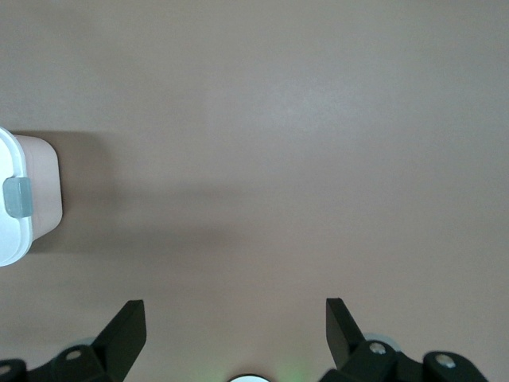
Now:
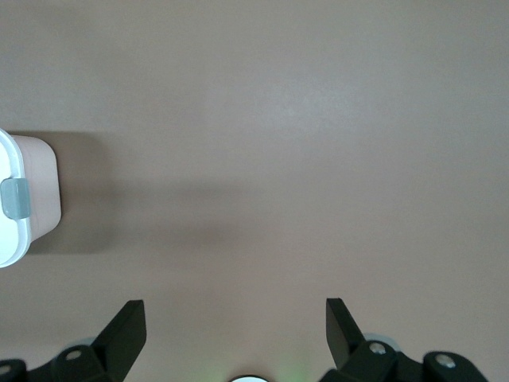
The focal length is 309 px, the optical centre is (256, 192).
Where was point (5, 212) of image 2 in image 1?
[7, 211]
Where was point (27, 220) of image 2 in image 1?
[29, 218]
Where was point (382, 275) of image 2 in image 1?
[382, 274]
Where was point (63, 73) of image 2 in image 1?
[65, 74]
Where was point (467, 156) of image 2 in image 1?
[465, 155]
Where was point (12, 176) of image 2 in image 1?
[14, 175]
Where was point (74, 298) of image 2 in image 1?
[75, 297]
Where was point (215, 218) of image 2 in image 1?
[215, 217]
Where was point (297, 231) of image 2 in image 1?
[296, 231]
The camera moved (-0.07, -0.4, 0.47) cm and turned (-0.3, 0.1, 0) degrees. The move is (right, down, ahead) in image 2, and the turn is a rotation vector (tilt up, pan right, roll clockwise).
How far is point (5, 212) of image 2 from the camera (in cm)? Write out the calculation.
In image 1: (7, 211)
Lens distortion: small
With the camera's turn undone = (7, 211) rotated by (0.3, -0.1, 0) degrees = (6, 209)
Shift in y = 209 - 212 = -3 px, too small to triangulate
Depth by eye: about 47.6 cm
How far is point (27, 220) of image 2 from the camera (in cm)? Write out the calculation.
In image 1: (29, 218)
Lens distortion: small
With the camera's turn undone = (29, 218) rotated by (0.3, -0.1, 0) degrees = (28, 216)
Shift in y = 216 - 220 = -4 px, too small to triangulate
Depth by eye: about 50.0 cm
